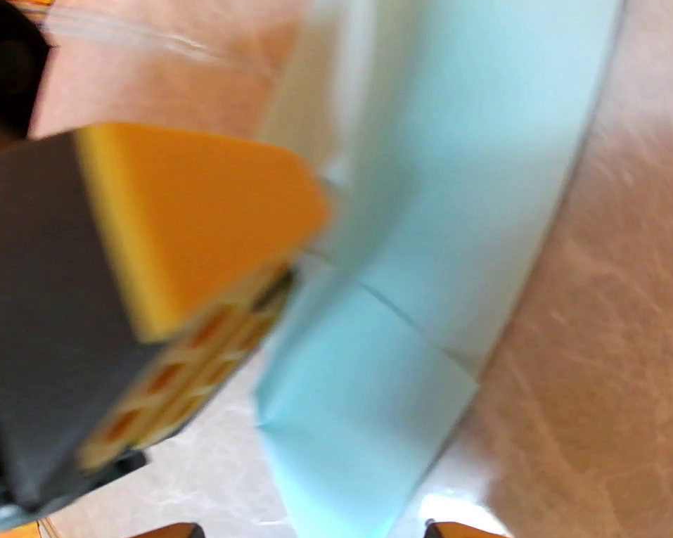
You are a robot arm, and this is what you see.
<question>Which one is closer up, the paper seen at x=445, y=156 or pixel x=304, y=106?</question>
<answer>paper seen at x=445, y=156</answer>
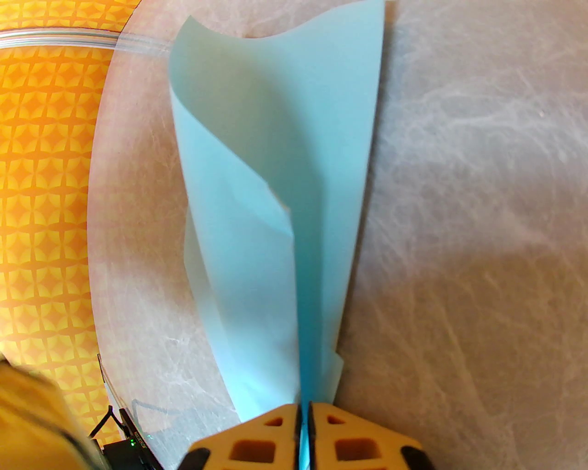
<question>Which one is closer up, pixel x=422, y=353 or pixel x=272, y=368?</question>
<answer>pixel x=422, y=353</answer>
